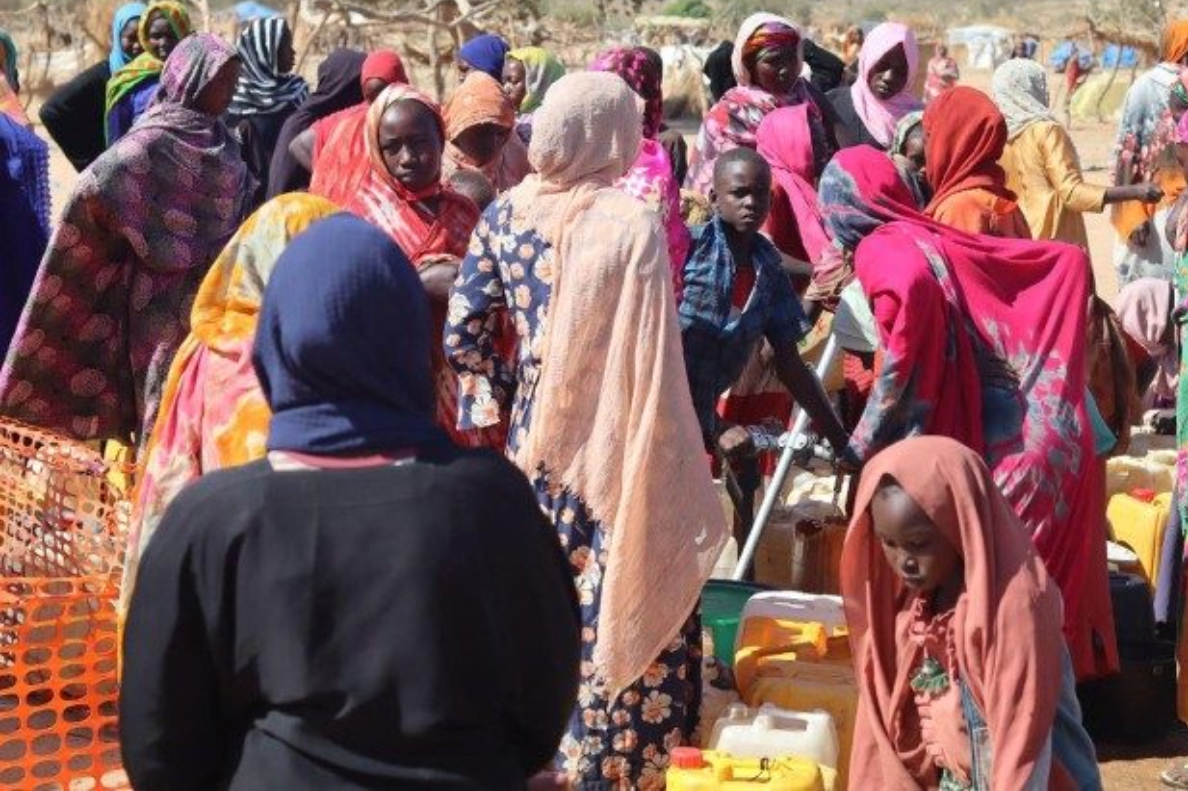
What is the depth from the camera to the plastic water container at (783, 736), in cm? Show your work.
Edge pixels: (715, 726), (839, 744)
True span across the view ≈ 29.6 cm
Span in the image = √((839 - 715)² + (744 - 726)²) = 125 px
Focal length ≈ 2140 px
Distance from the camera = focal length · true span / span in the image = 2140 · 29.6 / 125 = 506.8 cm
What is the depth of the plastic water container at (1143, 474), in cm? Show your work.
Edge pixels: (1106, 477), (1172, 472)
True span across the view ≈ 24.0 cm
Span in the image = √((1172 - 1106)² + (477 - 472)²) = 66 px
Distance from the camera = focal length · true span / span in the image = 2140 · 24.0 / 66 = 778.2 cm
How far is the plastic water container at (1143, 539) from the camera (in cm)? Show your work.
Edge pixels: (1164, 492), (1153, 588)
True span across the view ≈ 31.3 cm
Span in the image = √((1164 - 1153)² + (588 - 492)²) = 97 px
Distance from the camera = focal length · true span / span in the image = 2140 · 31.3 / 97 = 690.5 cm
